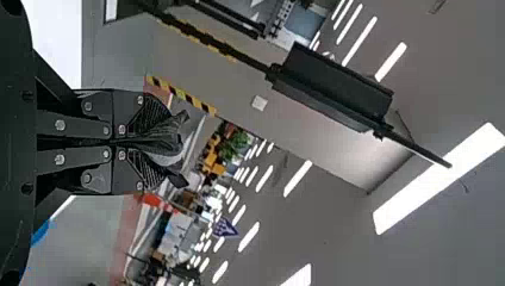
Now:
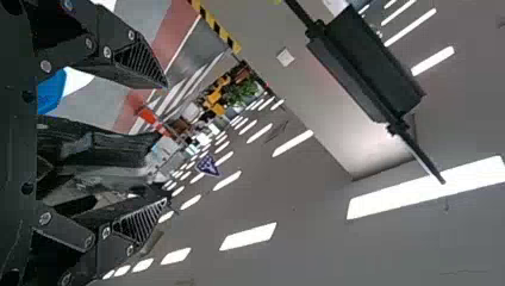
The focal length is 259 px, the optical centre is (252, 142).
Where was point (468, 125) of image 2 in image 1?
[449, 104]
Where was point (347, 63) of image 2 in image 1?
[312, 91]
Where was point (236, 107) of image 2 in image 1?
[235, 161]
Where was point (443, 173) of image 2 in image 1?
[446, 157]
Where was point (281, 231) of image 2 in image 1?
[319, 269]
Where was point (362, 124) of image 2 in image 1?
[353, 139]
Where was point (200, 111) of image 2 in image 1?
[201, 177]
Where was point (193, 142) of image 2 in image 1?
[205, 209]
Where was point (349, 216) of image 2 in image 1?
[378, 229]
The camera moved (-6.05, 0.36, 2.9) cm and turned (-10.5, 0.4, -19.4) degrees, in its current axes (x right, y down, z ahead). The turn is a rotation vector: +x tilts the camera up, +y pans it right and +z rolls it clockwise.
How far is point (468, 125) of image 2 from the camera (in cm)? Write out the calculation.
Match in image 1: (449, 104)
Lens distortion: small
With the camera's turn undone = (449, 104) rotated by (10.5, -0.4, 19.4) degrees = (460, 125)
Disparity in x = 460 - 468 = -8 px, too small to triangulate
Depth ≈ 228.6 cm
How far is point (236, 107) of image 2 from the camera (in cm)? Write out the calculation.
Match in image 1: (235, 161)
Lens distortion: small
With the camera's turn undone = (235, 161) rotated by (10.5, -0.4, 19.4) degrees = (236, 107)
Disparity in x = 236 - 236 = 0 px, too small to triangulate
Depth ≈ 1161.2 cm
